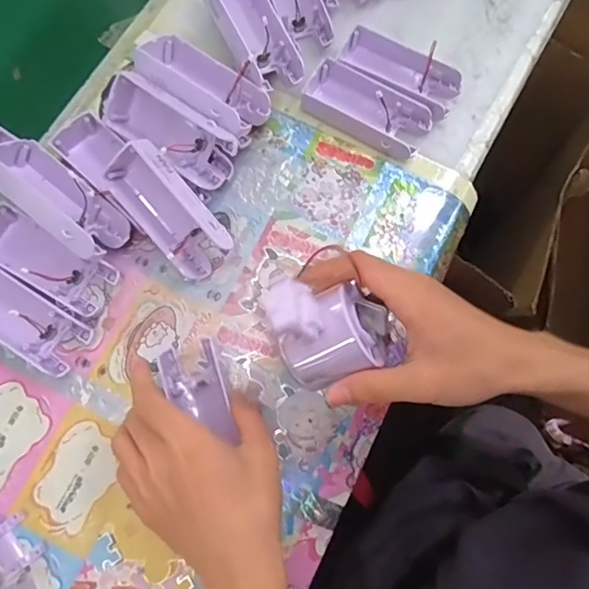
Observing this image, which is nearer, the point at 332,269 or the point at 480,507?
the point at 332,269

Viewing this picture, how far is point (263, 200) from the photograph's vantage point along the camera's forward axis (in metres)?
0.424

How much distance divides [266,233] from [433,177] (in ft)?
0.507

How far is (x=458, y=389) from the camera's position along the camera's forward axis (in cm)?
29.4

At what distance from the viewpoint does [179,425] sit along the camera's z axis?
30.1 cm

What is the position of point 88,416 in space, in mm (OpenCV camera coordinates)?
(-157, 93, 383)

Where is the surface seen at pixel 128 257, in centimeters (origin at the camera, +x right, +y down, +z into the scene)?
(-13.6, -3.0, 40.9)

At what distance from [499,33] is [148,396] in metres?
0.448

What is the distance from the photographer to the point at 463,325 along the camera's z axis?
30.2 cm

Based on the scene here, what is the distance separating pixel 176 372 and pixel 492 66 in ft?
1.286

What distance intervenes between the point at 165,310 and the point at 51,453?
13.4 centimetres

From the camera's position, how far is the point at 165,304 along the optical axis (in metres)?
0.403

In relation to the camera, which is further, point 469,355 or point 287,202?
point 287,202

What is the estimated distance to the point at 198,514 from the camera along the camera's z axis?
289 millimetres

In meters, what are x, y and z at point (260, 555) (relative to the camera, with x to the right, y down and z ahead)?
(-0.020, 0.149, 0.286)

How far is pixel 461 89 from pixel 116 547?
0.473 meters

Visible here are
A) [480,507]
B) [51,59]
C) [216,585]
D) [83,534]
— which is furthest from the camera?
[51,59]

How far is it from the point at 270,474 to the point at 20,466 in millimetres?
197

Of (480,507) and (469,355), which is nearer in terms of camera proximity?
(469,355)

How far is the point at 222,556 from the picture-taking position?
282mm

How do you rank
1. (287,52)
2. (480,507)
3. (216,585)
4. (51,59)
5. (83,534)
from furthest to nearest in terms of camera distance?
(51,59) > (480,507) > (287,52) > (83,534) > (216,585)

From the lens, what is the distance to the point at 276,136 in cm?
43.6

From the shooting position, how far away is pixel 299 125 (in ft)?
1.440
